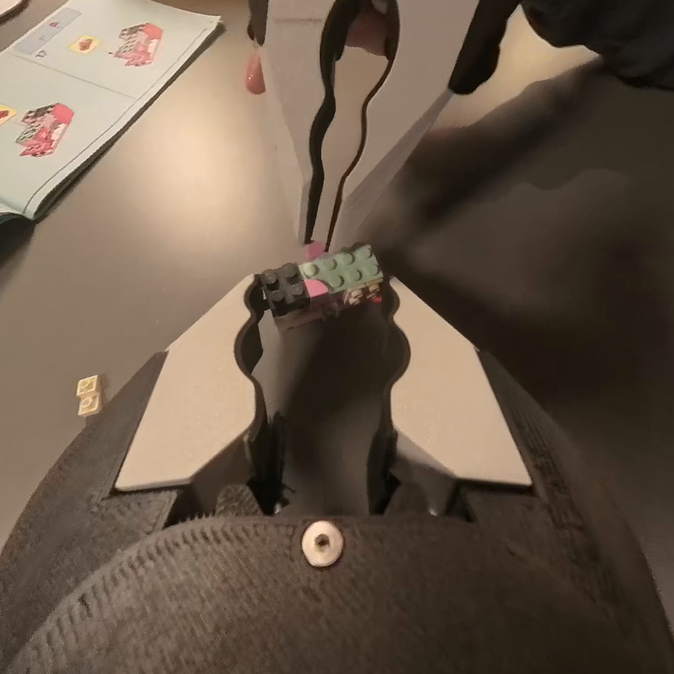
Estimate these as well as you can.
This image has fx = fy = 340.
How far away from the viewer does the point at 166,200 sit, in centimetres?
18.5 centimetres
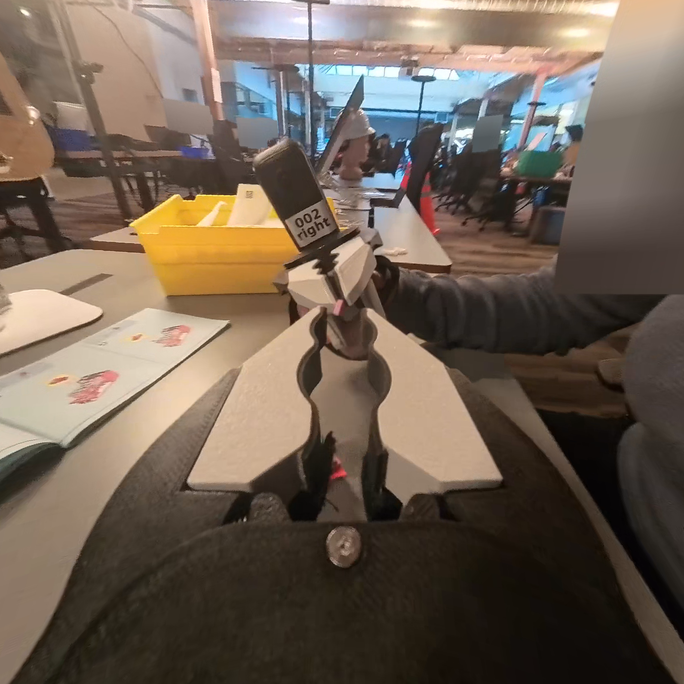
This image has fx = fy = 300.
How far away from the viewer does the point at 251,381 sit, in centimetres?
9.0 centimetres
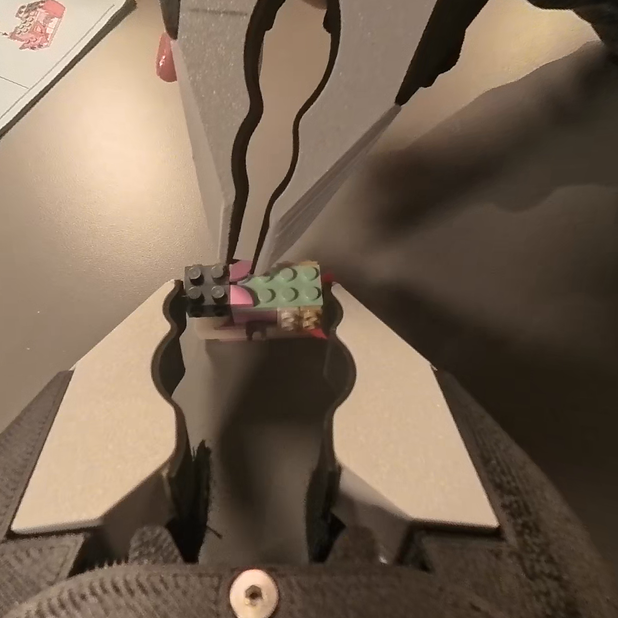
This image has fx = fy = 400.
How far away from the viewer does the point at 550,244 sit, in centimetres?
19.7 centimetres
